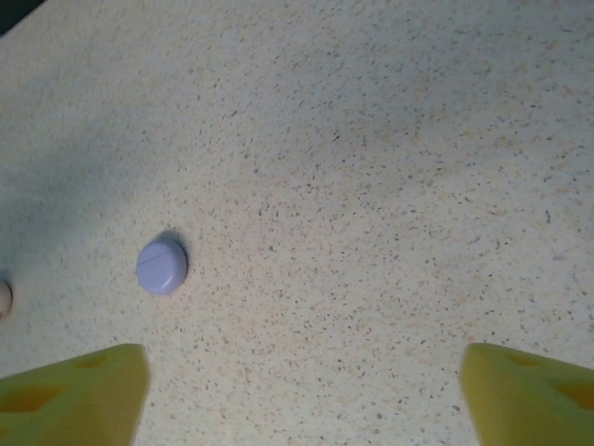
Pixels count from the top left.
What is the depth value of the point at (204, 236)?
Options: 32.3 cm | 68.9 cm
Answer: 32.3 cm
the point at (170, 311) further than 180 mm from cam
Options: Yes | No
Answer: Yes
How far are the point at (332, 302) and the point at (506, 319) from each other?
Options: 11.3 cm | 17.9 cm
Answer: 11.3 cm
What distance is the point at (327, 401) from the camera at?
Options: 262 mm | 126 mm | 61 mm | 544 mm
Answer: 262 mm
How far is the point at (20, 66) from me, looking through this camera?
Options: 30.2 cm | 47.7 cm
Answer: 47.7 cm
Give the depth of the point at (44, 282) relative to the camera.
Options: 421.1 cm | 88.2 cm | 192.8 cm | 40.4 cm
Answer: 40.4 cm
